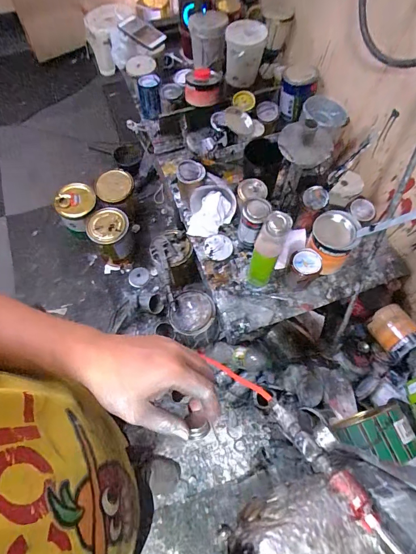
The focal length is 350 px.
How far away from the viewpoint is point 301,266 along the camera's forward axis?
80.7cm

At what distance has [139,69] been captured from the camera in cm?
114.4

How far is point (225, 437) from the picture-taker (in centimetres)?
126.4

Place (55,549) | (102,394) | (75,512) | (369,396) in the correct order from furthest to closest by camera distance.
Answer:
(369,396) → (102,394) → (75,512) → (55,549)

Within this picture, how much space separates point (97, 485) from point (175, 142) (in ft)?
3.267

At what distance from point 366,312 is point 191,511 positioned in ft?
2.838

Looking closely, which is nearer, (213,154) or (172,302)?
(213,154)

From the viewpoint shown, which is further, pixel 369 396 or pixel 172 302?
pixel 172 302

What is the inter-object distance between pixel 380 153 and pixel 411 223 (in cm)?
20.2

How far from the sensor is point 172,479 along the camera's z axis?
3.940 ft

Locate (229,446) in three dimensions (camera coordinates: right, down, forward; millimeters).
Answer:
(78, 606, 1249)

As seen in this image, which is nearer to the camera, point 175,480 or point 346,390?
point 346,390

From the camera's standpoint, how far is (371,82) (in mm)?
834

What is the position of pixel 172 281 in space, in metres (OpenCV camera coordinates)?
(-0.131, 0.015, 1.275)

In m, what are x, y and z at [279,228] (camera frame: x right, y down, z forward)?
(0.157, -0.106, 0.765)

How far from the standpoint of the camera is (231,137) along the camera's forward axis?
100.2cm

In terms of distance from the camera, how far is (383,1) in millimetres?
793

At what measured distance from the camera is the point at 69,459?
302 mm

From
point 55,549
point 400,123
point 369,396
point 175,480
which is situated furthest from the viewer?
point 175,480

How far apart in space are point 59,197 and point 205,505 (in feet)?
4.192

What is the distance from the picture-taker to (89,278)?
1.538 metres

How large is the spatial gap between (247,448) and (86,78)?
232.1 cm

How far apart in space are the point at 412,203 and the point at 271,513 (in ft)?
2.555
